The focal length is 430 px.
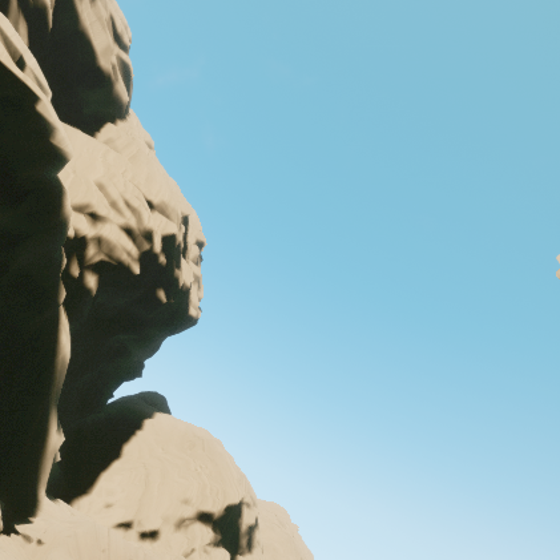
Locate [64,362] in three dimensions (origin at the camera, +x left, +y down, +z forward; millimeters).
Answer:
(13076, 4870, 24951)

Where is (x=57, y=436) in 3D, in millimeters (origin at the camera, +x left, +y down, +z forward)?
(13226, 9149, 24767)

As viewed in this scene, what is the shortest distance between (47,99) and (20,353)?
13.5 meters

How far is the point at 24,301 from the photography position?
22.0 m

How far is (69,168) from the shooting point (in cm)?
2914

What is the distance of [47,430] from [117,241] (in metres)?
13.3

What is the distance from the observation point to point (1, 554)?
1544cm

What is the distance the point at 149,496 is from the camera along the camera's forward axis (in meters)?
30.8

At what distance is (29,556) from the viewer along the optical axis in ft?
58.9

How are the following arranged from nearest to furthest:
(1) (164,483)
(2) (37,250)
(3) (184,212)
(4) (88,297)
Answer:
(2) (37,250) → (4) (88,297) → (1) (164,483) → (3) (184,212)

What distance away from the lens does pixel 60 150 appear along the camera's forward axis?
64.7 feet

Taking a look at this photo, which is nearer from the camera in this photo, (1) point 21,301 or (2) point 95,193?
(1) point 21,301

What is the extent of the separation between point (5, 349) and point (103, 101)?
1206 inches

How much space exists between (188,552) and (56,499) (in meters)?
10.6

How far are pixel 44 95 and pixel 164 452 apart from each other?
93.4ft

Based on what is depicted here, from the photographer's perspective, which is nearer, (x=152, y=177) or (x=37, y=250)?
(x=37, y=250)

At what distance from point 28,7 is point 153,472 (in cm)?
3678

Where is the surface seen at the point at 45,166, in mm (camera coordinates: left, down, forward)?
(11866, -5731, 20080)

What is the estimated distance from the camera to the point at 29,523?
20009 millimetres

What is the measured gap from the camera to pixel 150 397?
5399 cm

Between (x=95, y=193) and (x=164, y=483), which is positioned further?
(x=164, y=483)

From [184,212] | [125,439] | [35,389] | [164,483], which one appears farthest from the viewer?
[184,212]

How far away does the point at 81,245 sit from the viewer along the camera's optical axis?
27.3 m
